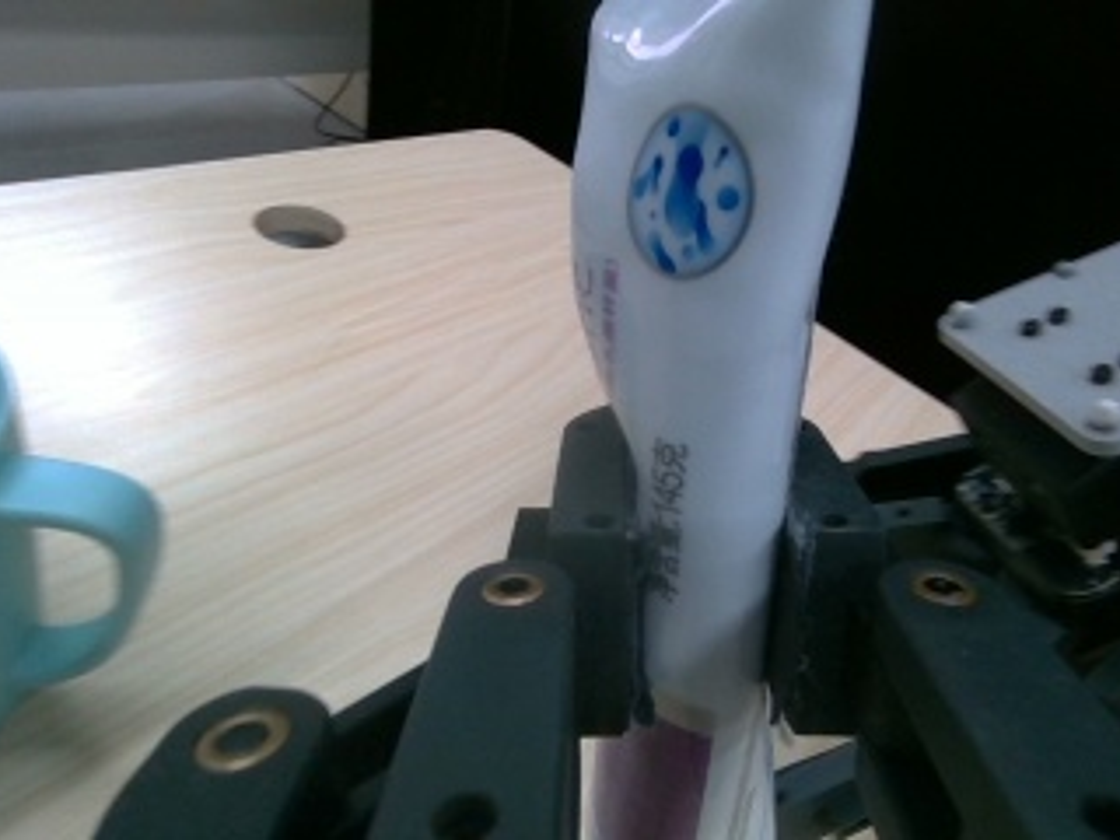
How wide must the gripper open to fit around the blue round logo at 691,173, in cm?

1.1

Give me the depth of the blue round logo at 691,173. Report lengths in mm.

67

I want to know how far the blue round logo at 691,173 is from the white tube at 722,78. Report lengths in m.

0.008

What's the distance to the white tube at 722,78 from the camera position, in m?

0.064

